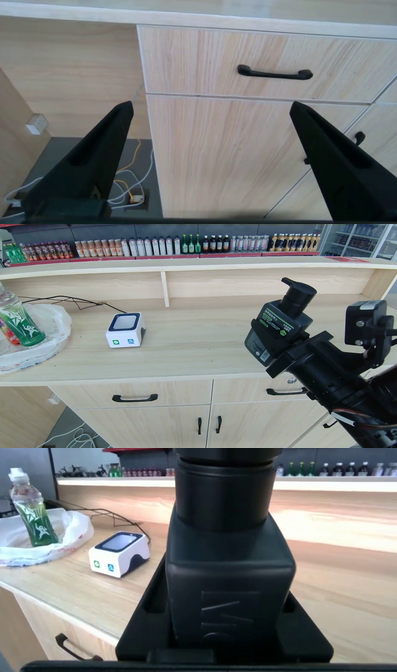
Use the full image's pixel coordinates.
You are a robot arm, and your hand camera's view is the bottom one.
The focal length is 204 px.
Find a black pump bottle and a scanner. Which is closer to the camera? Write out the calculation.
Black pump bottle: pixel (226, 566), depth ≈ 5.6 cm
Scanner: pixel (119, 553), depth ≈ 45.0 cm
Comparison: 5.6 < 45.0
Closer: black pump bottle
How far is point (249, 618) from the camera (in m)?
0.066
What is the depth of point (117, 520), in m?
0.901
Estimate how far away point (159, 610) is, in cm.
8.3
